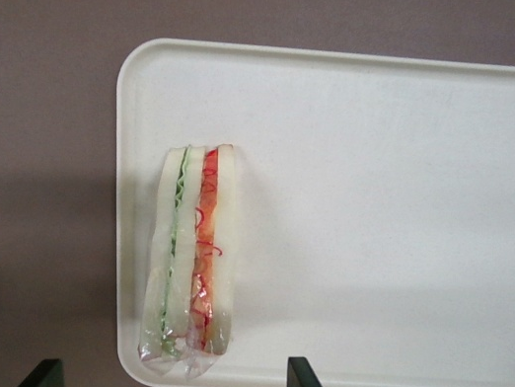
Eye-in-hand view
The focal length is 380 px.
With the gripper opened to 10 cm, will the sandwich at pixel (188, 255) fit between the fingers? Yes.
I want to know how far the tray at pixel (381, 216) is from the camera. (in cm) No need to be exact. 29
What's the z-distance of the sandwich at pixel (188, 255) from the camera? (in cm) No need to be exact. 23
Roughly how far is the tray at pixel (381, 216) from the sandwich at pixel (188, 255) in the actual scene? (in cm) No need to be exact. 16
